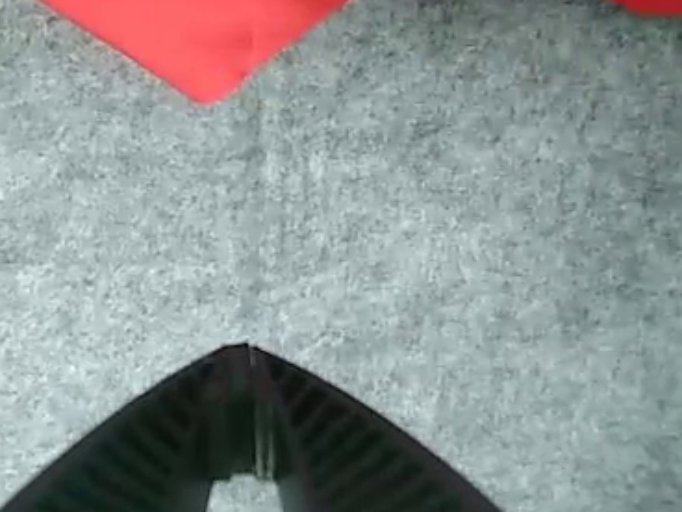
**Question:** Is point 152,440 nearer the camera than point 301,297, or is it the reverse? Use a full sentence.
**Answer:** In the depth comparison of point 152,440 and point 301,297, the closer one is point 152,440.

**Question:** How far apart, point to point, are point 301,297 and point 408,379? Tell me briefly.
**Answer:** Straight-line distance, point 301,297 to point 408,379: 0.038 meters.

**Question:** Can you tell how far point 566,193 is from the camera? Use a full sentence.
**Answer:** The z-distance from the camera to point 566,193 is 0.216 meters.

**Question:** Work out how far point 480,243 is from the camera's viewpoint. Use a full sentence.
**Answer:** The camera is separated from point 480,243 by 0.219 meters.

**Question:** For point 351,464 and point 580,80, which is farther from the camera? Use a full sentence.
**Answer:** In terms of distance to the camera, between point 351,464 and point 580,80 the larger belongs to point 580,80.

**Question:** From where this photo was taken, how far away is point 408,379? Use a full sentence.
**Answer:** Point 408,379 appears at a camera distance of 0.231 meters.

